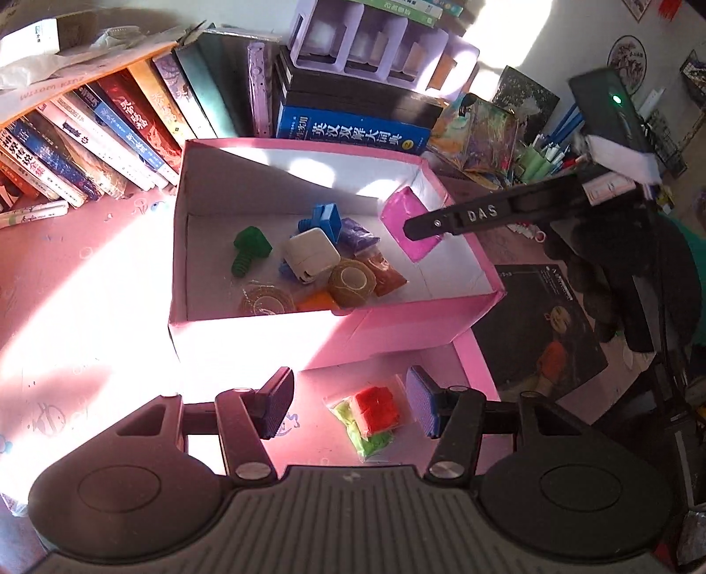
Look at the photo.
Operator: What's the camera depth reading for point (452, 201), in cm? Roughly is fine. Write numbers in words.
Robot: thirty-five centimetres
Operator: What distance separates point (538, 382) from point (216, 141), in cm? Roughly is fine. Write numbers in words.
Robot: forty-five centimetres
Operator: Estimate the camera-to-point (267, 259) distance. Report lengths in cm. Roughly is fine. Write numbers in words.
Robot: thirty-five centimetres
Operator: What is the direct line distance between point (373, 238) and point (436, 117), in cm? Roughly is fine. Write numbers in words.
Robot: twenty-one centimetres
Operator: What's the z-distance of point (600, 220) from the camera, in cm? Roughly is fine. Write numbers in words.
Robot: fourteen centimetres
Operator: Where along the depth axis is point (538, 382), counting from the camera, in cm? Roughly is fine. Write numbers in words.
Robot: thirty-four centimetres
